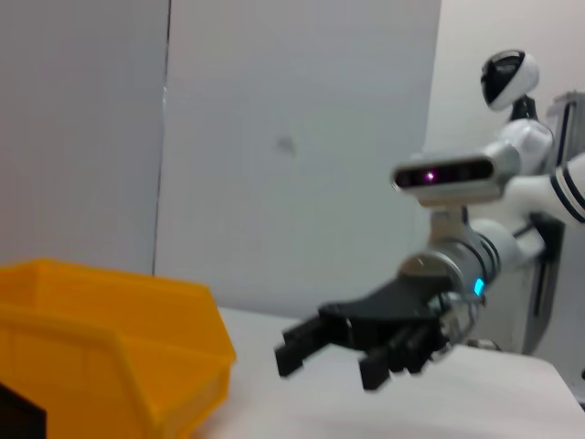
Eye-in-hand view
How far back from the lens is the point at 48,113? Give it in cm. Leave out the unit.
60.0
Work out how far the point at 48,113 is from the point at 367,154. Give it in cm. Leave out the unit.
43.9
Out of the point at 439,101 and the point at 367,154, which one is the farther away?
point at 439,101
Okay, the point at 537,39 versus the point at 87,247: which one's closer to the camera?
point at 87,247
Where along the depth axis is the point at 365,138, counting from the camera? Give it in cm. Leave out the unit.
82.7
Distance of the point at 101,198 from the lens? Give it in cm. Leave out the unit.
71.8
